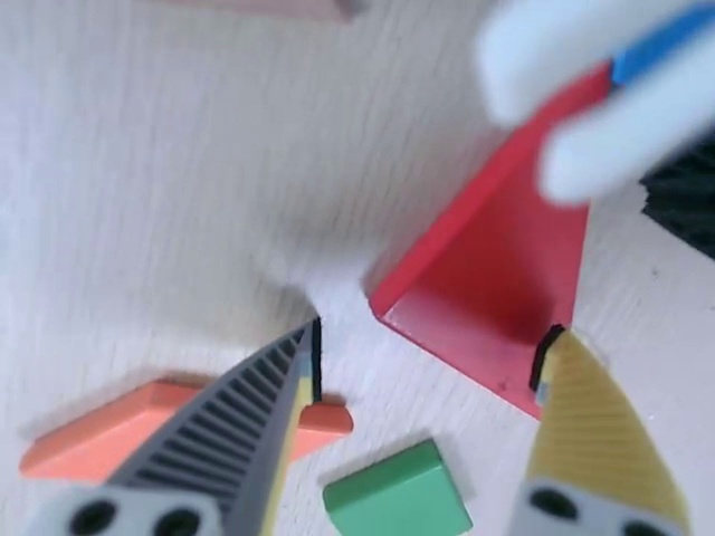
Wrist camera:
[request] The surface at column 612, row 434 and the green block at column 397, row 497: which of them is farther from the lens?
[reply] the green block at column 397, row 497
[request] How long would a straight line from the green block at column 397, row 497 to the surface at column 308, row 316 be? A rough figure will do.
[reply] 2 inches
[request] Tell me the distance from the camera to the surface at column 668, row 447. A rough figure will do.
[reply] 6 inches
[request] So which is further, the surface at column 308, row 316 or the surface at column 133, row 162?
[reply] the surface at column 308, row 316
